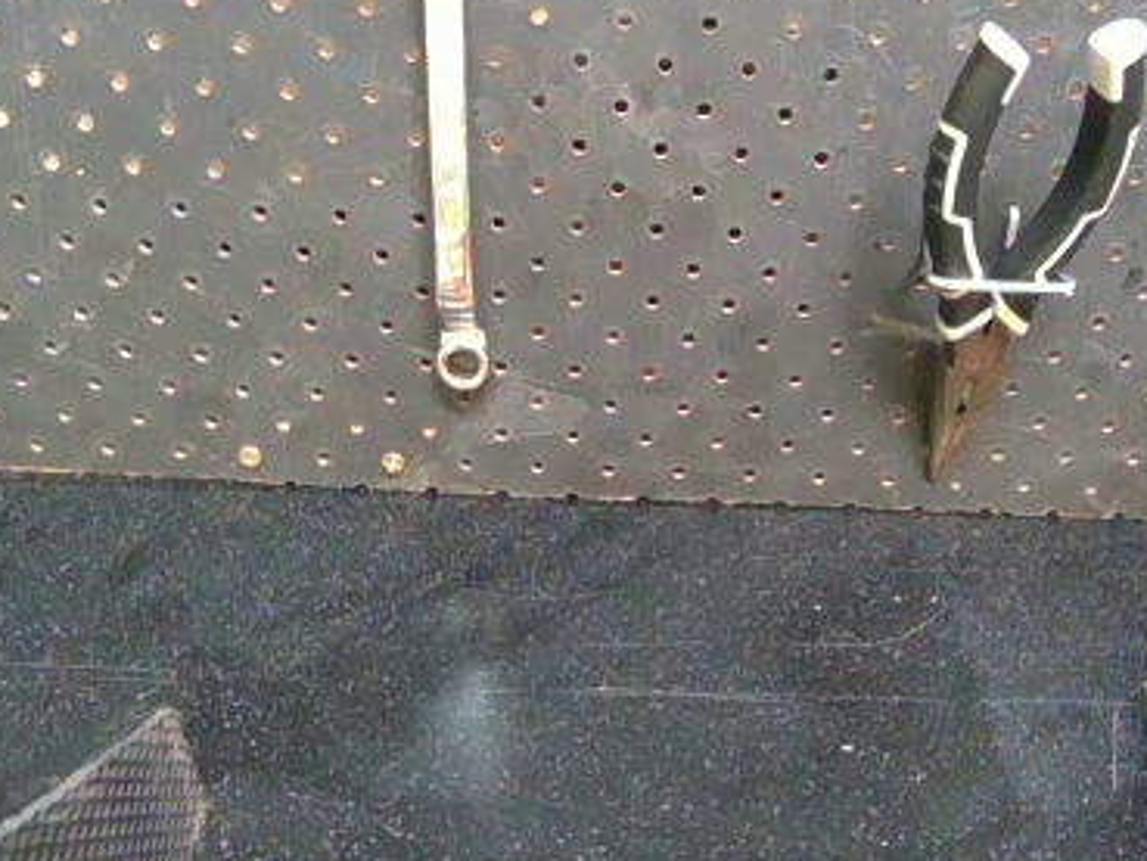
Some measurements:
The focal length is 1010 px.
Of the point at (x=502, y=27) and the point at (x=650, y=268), the point at (x=502, y=27) is higher.
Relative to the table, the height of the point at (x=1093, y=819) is 0 cm.
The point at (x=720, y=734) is 0 cm above the table.
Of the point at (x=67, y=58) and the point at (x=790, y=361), the point at (x=790, y=361) is lower.
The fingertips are 15 cm off the table.
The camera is 23 cm above the table.
